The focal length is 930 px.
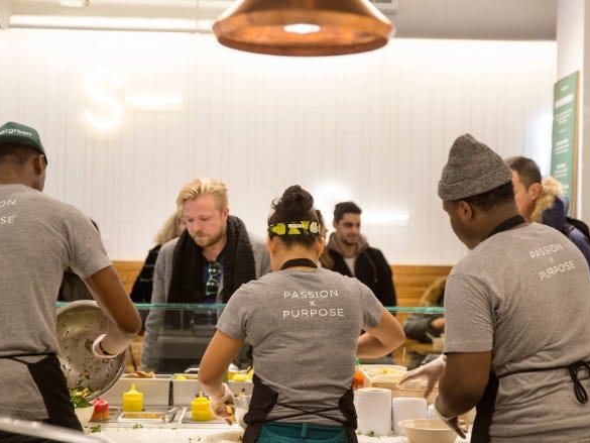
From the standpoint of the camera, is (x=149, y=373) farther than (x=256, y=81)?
No

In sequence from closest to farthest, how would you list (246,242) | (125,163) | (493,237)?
(493,237)
(246,242)
(125,163)

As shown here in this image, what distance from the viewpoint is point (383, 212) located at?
8.28m

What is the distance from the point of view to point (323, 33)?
3125mm

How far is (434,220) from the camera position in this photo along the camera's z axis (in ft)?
27.2

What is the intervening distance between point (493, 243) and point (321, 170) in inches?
235

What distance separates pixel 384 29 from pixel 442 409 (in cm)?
120

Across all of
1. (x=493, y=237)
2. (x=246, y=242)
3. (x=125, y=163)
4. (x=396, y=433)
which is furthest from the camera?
(x=125, y=163)

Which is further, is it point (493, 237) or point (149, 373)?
point (149, 373)

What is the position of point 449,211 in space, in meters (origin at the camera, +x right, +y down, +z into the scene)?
(0.41, -0.03, 2.44)

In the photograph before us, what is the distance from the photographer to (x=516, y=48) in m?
8.23

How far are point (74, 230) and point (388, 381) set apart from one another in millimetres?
1389

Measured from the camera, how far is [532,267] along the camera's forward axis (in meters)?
2.28

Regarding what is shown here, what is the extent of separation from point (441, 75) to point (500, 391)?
620 cm

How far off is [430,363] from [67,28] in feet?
19.9

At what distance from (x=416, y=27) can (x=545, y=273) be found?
19.9ft

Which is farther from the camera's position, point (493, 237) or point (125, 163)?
point (125, 163)

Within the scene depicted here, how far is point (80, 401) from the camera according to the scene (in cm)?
328

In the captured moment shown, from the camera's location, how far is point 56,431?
1516 millimetres

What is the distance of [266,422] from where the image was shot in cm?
260

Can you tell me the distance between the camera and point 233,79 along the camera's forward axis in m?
8.17

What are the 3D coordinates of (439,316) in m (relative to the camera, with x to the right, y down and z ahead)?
(0.59, 0.39, 3.82)

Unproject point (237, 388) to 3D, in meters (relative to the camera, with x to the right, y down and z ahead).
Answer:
(-0.22, 0.62, 3.48)
